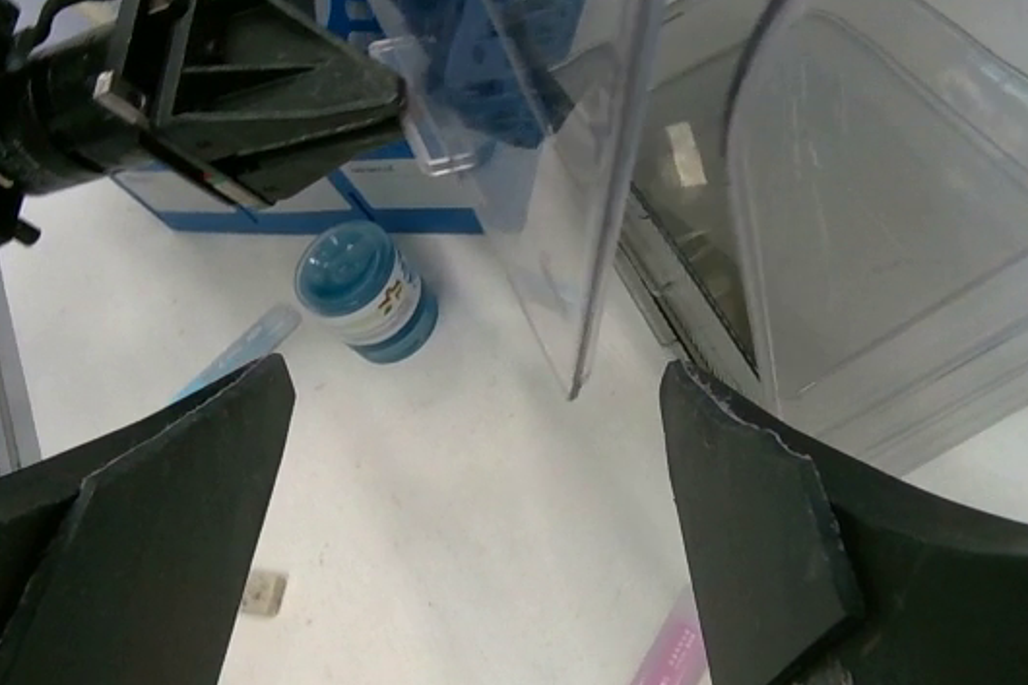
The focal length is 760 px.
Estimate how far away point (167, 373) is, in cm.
55.1
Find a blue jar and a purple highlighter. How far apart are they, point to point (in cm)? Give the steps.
Blue jar: at (357, 282), depth ≈ 43.6 cm
Purple highlighter: at (668, 678), depth ≈ 33.3 cm
Difference across the image ≈ 23.6 cm
Depth difference = 43.6 − 33.3 = 10.3 cm
Total distance = √(difference across the image² + depth difference²) = √(23.6² + 10.3²) = 25.7 cm
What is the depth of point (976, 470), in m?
0.342
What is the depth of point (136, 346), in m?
0.577
